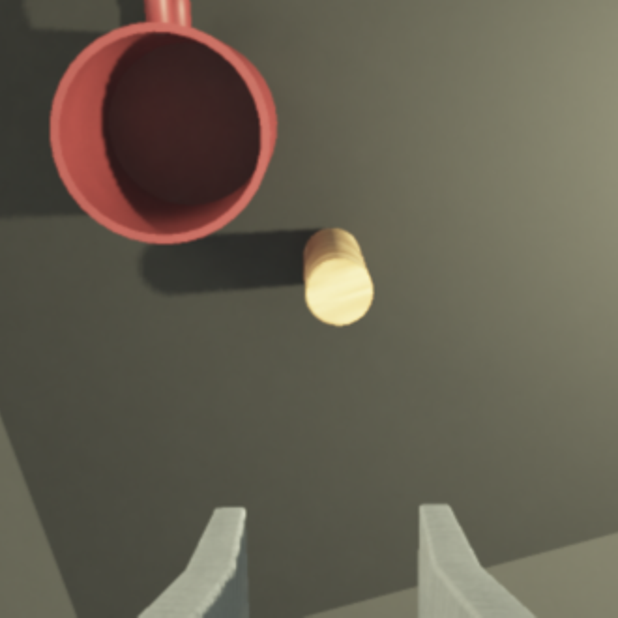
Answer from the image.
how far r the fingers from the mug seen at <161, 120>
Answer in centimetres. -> 28.5 centimetres
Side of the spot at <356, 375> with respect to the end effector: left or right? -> right
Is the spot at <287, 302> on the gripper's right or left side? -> left
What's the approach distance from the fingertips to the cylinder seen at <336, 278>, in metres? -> 0.200 metres
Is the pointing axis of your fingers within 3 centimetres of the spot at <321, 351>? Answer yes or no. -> no
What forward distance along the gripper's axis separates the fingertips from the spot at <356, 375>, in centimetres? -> 27.5 centimetres
